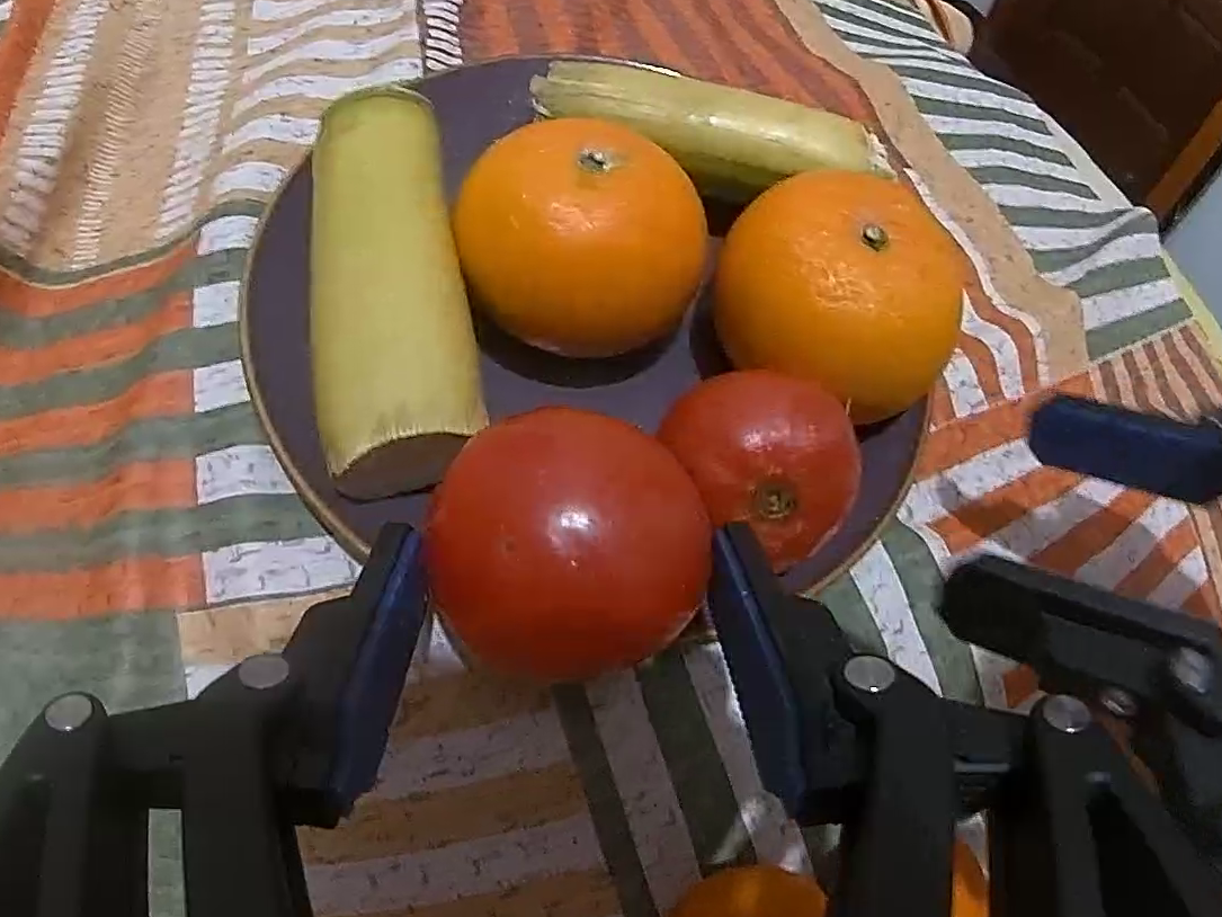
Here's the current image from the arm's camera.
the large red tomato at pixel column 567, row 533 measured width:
5 cm
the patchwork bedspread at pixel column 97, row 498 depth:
14 cm
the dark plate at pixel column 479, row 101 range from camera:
21 cm
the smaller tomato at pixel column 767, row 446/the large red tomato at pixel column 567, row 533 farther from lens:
the smaller tomato
